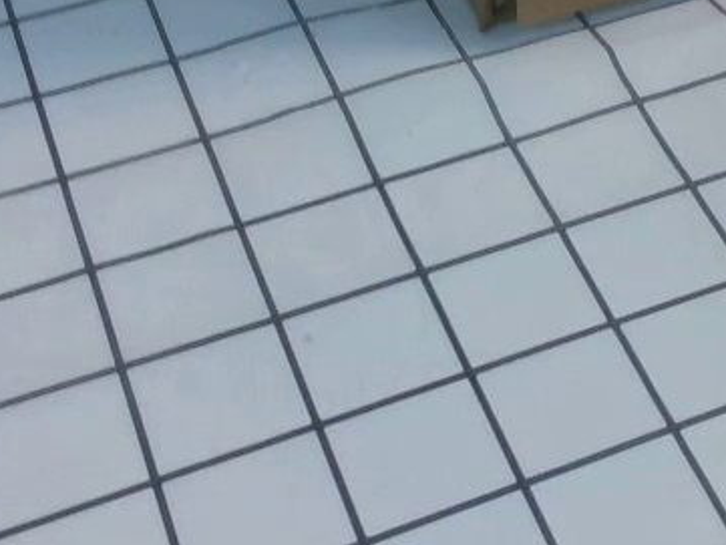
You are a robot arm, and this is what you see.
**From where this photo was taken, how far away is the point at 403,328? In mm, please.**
374

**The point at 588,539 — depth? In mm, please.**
330

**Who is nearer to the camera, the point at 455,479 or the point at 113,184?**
point at 455,479

